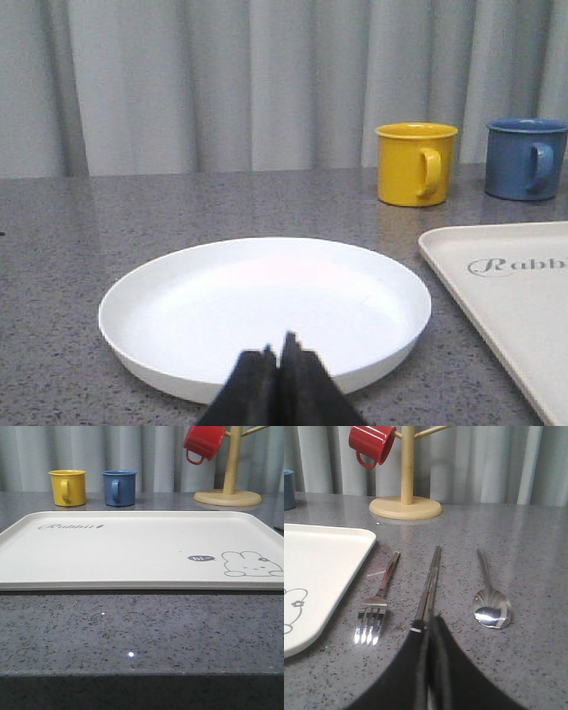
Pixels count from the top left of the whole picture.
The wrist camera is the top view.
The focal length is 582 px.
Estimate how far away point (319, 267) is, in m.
0.41
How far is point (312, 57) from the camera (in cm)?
67.3
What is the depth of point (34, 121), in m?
0.67
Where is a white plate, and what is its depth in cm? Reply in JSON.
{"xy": [256, 302], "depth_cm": 36.7}
